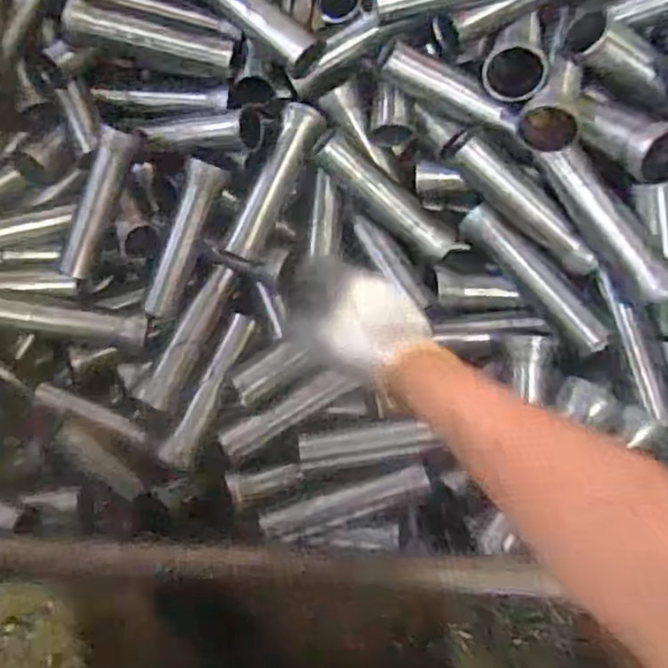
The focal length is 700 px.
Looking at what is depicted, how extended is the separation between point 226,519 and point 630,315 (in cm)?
47.1

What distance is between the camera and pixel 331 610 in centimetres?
119.1

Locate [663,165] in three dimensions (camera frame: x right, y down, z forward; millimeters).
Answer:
(299, -168, 731)

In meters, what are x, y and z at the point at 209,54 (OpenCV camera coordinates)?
(-0.143, -0.313, 0.734)

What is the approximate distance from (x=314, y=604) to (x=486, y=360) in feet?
1.942

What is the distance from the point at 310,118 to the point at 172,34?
0.604 feet

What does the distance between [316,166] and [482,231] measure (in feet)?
0.641

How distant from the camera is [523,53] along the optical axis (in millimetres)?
732

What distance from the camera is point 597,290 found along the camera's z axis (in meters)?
0.790

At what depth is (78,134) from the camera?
2.495 feet

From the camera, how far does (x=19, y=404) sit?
0.835m

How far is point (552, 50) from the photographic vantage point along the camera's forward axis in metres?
0.775

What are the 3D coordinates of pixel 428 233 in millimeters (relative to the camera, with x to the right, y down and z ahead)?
(95, -122, 832)

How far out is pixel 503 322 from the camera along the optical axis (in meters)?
0.816

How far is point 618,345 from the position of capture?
0.789 m

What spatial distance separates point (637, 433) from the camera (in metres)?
0.783

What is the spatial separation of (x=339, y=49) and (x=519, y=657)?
3.156 ft
